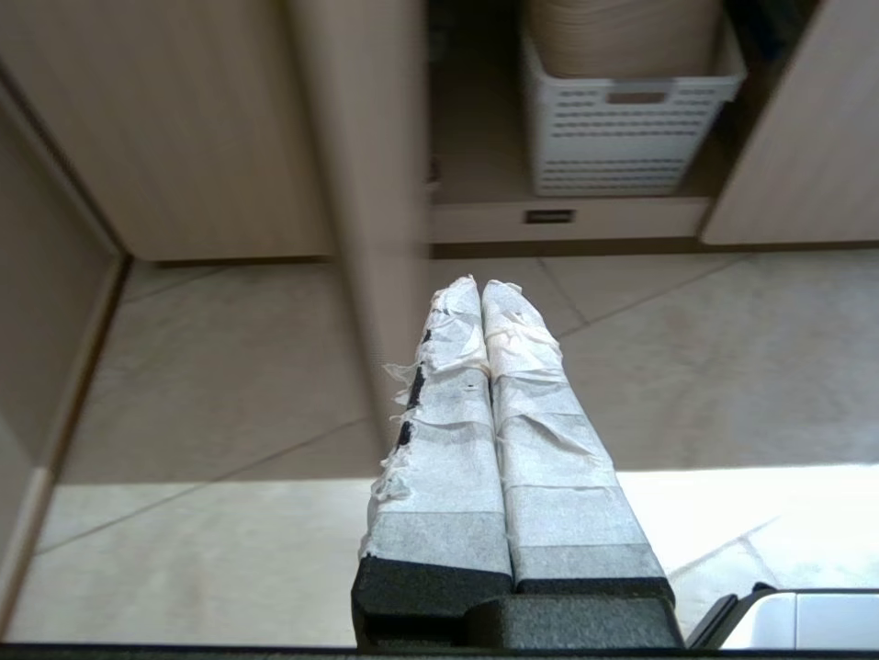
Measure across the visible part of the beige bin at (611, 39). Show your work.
Physical size ≈ 23.5 cm
Edges: (533, 39), (715, 39)
Size in the image = 715 - 533 = 182 px
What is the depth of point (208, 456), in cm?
76.4
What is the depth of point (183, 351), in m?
0.850
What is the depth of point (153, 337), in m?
0.865
